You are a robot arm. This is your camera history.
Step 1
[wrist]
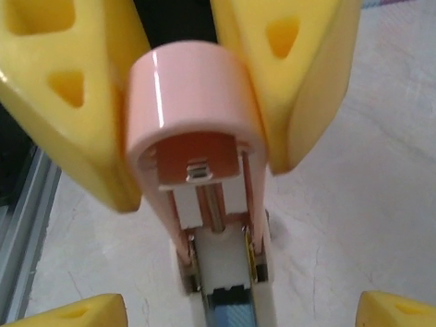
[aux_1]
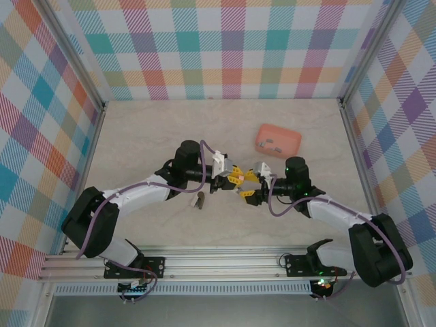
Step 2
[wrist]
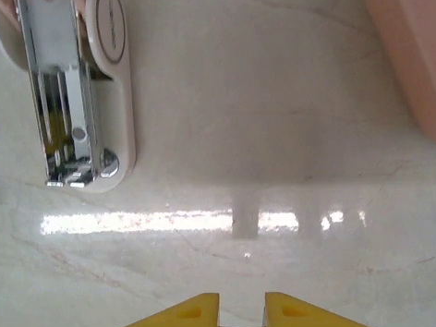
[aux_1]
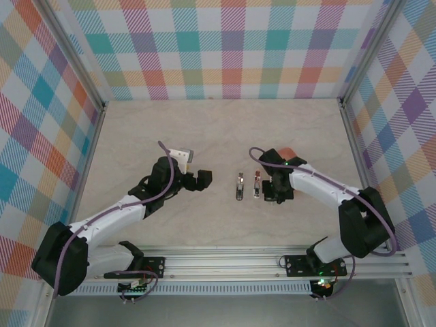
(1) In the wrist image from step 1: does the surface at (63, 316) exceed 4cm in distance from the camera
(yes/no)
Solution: yes
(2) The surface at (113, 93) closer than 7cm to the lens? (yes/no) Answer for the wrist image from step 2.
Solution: no
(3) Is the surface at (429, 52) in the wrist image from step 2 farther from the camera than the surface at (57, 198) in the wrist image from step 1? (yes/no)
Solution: no
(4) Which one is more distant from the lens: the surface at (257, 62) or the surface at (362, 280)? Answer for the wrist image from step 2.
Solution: the surface at (362, 280)
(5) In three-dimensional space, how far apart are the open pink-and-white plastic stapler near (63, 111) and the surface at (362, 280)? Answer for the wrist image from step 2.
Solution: 12.1cm
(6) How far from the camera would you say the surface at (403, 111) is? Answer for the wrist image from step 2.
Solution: 11.7cm
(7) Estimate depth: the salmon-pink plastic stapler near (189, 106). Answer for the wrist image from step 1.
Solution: 5.0cm
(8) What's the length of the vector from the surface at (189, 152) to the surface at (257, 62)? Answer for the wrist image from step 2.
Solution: 3.8cm
